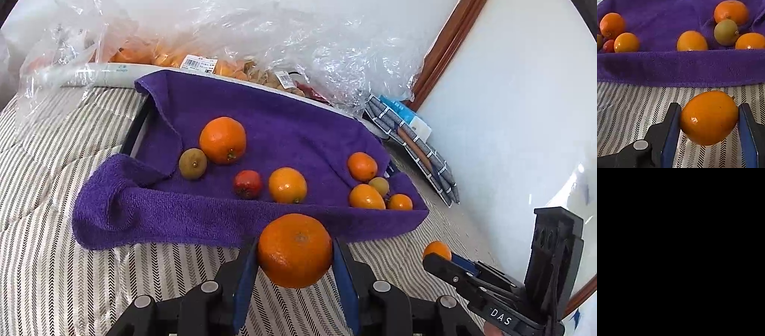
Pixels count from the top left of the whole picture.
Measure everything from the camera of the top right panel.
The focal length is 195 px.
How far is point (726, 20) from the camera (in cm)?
20.2
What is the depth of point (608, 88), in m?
0.21
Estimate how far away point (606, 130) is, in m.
0.17
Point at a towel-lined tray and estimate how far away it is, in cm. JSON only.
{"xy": [693, 68], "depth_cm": 17.4}
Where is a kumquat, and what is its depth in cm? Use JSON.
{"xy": [709, 117], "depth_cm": 10.6}
